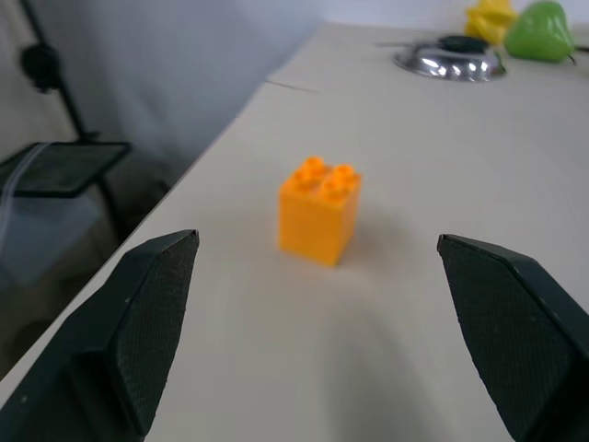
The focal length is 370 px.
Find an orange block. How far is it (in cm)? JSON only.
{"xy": [319, 195], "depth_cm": 18.7}
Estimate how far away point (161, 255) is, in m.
0.076
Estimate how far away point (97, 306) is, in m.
0.063
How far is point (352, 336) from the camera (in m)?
0.162
